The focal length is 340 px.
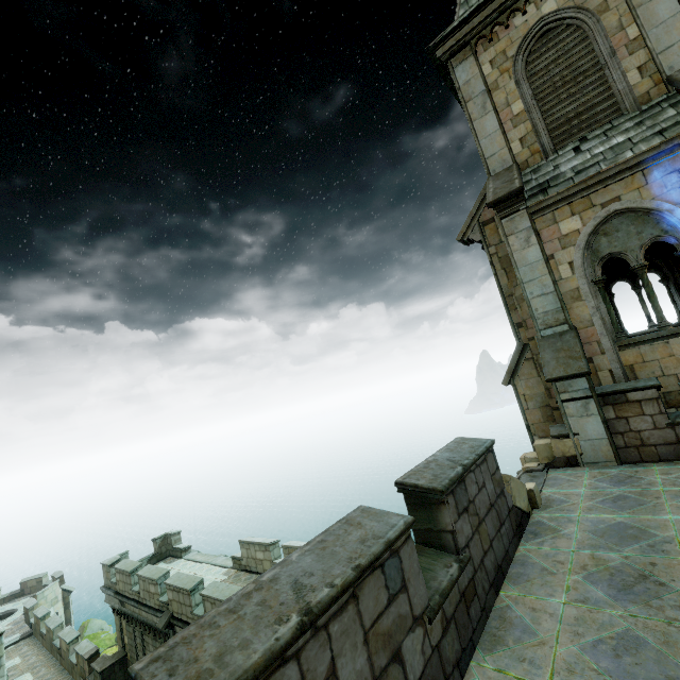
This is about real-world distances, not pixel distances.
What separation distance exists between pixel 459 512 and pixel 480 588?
0.87 m

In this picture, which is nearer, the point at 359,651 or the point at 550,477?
the point at 359,651

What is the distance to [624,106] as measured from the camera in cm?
858

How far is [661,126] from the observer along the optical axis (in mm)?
7543

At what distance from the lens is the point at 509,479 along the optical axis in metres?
6.07

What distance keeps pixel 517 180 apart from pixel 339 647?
33.5ft

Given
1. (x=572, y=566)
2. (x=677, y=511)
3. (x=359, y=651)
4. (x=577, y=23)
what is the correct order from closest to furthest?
(x=359, y=651) < (x=572, y=566) < (x=677, y=511) < (x=577, y=23)

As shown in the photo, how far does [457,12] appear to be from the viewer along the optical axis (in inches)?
451

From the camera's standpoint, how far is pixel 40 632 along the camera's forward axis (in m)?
24.5

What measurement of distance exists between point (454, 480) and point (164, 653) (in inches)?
135

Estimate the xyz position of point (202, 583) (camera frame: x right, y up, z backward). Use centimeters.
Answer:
(-543, -963, -1343)

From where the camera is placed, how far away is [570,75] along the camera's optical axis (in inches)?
363

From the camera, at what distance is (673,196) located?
7438 millimetres

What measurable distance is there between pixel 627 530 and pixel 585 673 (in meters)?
2.91

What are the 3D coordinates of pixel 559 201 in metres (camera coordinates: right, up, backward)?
(5.56, 3.51, -8.62)

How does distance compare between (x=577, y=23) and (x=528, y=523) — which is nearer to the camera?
(x=528, y=523)

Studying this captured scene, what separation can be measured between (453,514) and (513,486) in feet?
8.40

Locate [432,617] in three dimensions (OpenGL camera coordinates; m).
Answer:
(0.88, -2.64, -3.23)

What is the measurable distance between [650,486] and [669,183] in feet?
21.1

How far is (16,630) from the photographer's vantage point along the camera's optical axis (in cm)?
2684

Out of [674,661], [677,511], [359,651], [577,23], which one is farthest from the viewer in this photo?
[577,23]

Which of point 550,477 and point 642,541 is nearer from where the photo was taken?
point 642,541

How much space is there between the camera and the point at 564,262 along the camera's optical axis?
8680 mm
